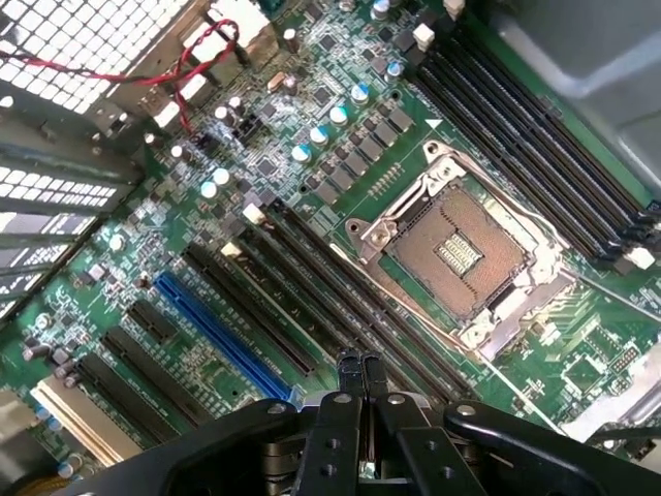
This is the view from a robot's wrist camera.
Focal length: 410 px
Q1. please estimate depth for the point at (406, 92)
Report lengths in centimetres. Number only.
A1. 20.5

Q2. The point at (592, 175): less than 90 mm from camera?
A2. nope

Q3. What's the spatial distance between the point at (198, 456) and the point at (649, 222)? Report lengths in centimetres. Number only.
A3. 22.0

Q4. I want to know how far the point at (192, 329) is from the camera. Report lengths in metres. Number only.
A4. 0.214

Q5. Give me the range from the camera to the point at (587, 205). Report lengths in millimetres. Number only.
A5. 205

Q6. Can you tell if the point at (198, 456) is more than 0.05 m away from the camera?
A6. yep

